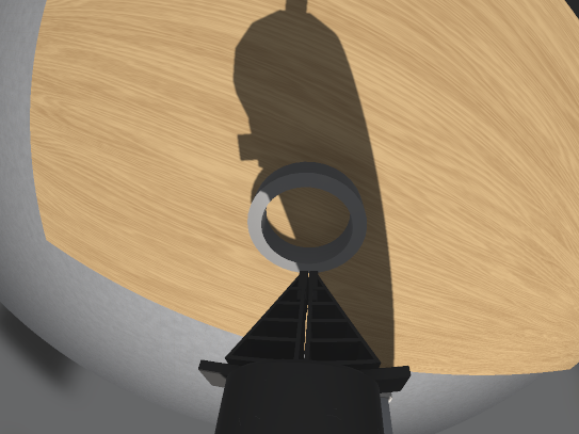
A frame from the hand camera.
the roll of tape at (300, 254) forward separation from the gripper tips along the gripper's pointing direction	3 inches.
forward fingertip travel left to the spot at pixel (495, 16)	3 inches.
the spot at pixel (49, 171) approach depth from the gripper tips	3 inches.
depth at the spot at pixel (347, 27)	6 inches.
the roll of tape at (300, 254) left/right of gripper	Left.
